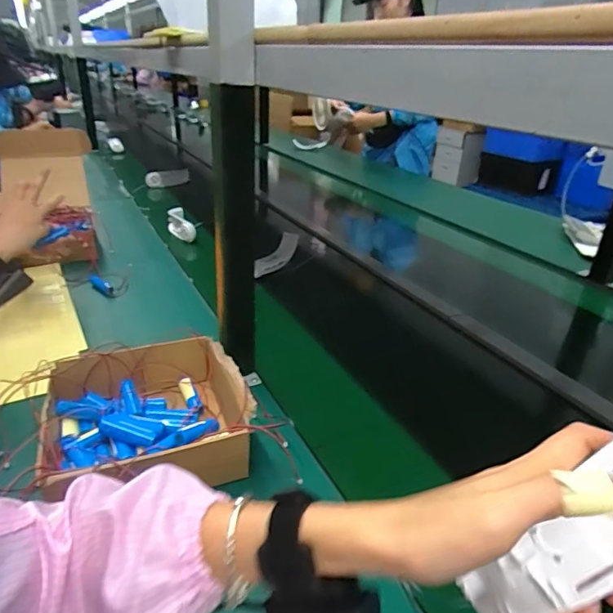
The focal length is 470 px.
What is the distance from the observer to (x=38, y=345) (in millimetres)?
757

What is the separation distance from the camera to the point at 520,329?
1637 mm

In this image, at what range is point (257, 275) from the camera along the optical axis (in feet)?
3.454

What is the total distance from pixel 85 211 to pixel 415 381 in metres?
0.917

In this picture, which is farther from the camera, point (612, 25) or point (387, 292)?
point (387, 292)

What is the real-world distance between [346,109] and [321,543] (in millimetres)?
2101

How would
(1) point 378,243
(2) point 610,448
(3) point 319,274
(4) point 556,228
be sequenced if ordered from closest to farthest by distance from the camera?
(2) point 610,448 < (3) point 319,274 < (4) point 556,228 < (1) point 378,243

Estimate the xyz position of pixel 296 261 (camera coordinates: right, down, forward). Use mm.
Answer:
(-25, -106, 1129)

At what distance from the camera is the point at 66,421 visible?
569 millimetres

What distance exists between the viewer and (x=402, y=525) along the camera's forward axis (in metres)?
0.246

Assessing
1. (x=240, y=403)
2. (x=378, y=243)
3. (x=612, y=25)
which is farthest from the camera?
(x=378, y=243)

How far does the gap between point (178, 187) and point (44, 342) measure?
3.429ft

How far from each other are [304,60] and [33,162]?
1075 mm

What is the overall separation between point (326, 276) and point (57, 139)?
0.789m

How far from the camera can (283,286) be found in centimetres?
109.9

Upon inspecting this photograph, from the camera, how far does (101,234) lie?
1090mm

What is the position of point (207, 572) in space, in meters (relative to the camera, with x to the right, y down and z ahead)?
(-0.060, 0.162, 0.289)

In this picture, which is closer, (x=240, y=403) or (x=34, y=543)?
(x=34, y=543)

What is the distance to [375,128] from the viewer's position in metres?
2.213

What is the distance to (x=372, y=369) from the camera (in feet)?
4.091

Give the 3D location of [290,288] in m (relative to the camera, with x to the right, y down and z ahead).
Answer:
(-0.038, -0.042, 1.114)

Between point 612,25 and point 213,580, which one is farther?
point 213,580

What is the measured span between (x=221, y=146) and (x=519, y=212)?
4.561ft
